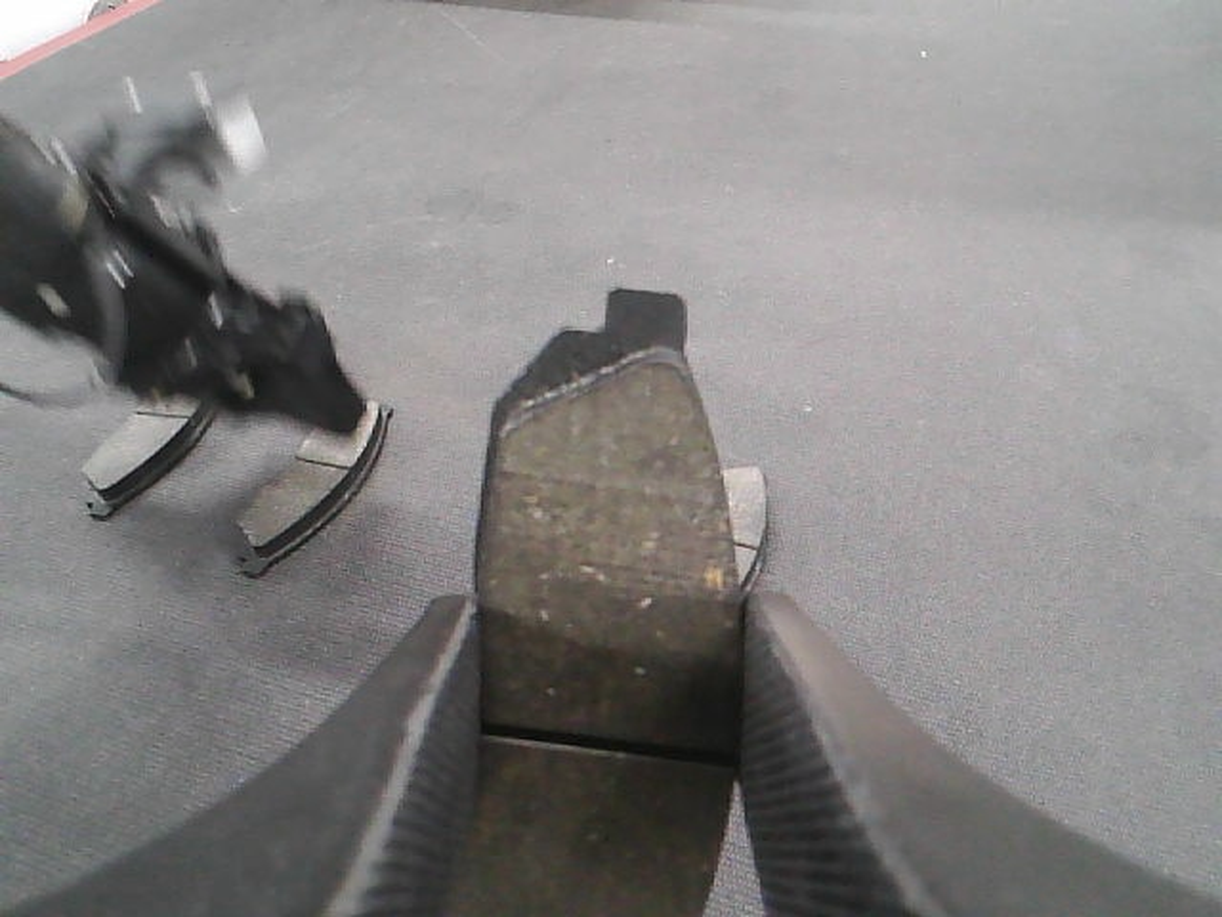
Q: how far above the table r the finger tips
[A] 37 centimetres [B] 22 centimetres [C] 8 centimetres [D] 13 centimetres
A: B
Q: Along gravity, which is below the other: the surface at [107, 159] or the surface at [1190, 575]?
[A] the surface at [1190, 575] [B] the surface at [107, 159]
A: A
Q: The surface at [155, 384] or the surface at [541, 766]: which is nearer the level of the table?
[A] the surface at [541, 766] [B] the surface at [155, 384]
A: B
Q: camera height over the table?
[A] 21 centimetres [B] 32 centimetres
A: B
